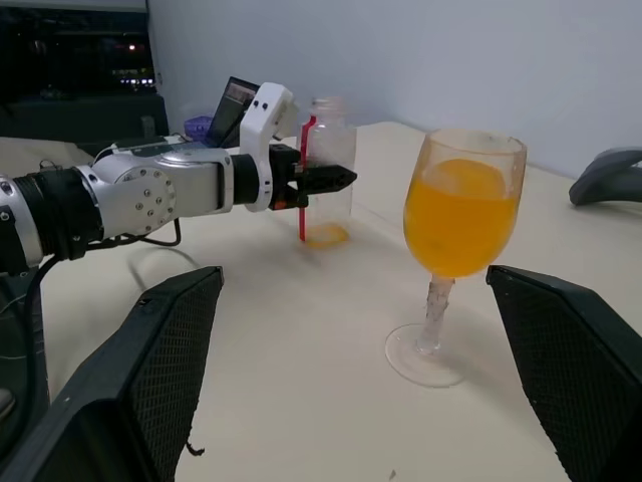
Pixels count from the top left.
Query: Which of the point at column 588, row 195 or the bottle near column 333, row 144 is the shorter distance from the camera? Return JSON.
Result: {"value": "bottle near column 333, row 144"}
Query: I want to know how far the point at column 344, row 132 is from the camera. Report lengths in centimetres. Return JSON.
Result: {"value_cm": 38.4}
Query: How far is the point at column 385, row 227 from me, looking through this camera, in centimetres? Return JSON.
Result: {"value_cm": 47.6}
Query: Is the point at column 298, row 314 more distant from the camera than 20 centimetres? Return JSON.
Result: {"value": true}
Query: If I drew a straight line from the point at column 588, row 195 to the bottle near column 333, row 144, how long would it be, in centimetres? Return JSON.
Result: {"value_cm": 37.6}
